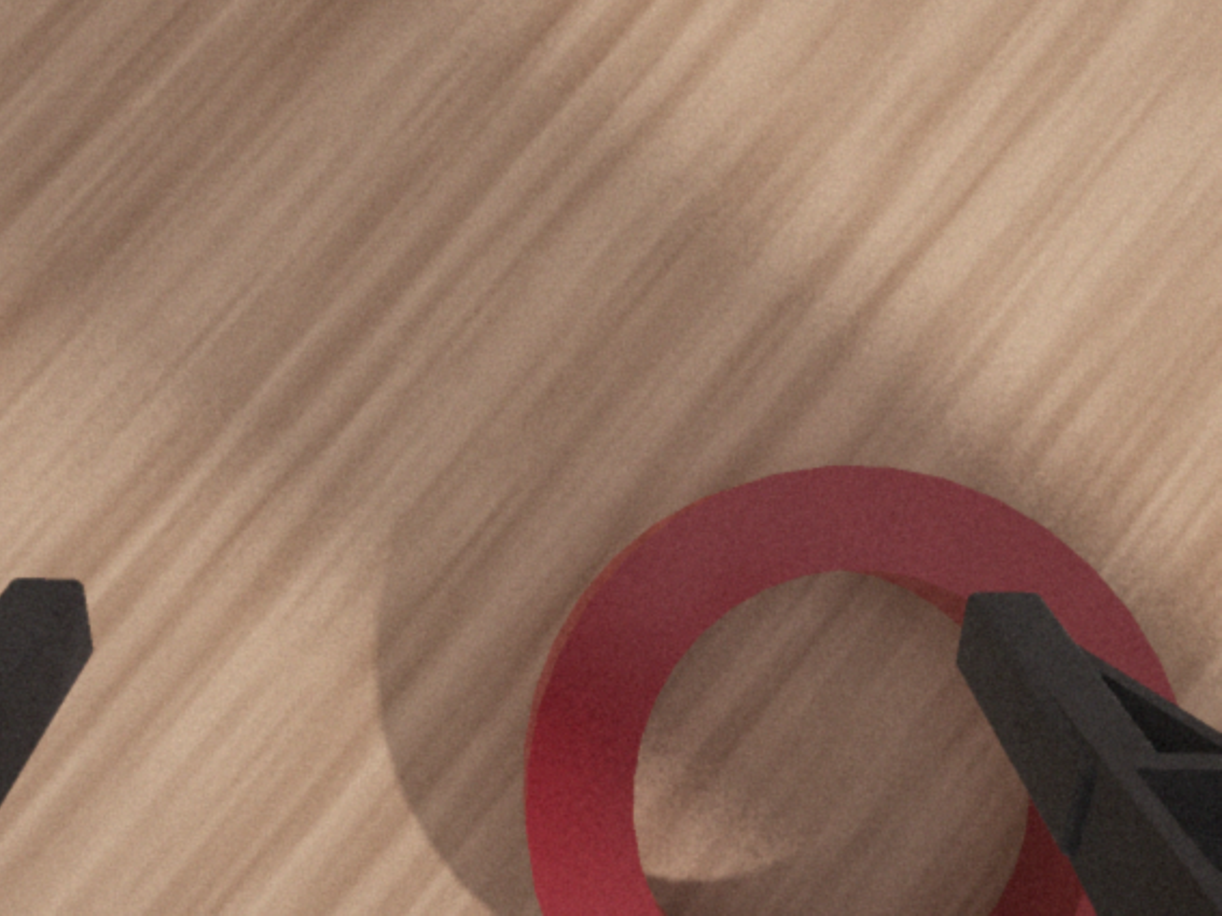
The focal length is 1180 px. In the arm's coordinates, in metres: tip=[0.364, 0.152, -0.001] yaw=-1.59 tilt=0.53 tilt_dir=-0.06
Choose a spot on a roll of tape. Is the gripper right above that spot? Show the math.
Roll of tape: pixel (731, 567)
Going straight down, the gripper lands at: (515, 599)
Offset right in the picture: about 0.036 m
Offset up in the picture: about 0.007 m
Picture right, in the arm's axes = (cos(yaw), sin(yaw)) = (cos(-1.59), sin(-1.59)) = (-0.019, -1.000)
Picture up, in the arm's axes = (-sin(yaw), cos(yaw)) = (1.000, -0.019)
Move = offset right * picture right + offset up * picture up = 0.036 * (-0.019, -1.000) + 0.007 * (1.000, -0.019) = (0.006, -0.036) m
Goal = tip + move = (0.364, 0.152) + (0.006, -0.036) = (0.370, 0.116) m
Distance to move = sqrt(0.006^2 + (-0.036)^2) = 0.036 m
Lined up (within 0.02 m)? 0.036 >= 0.02, so no
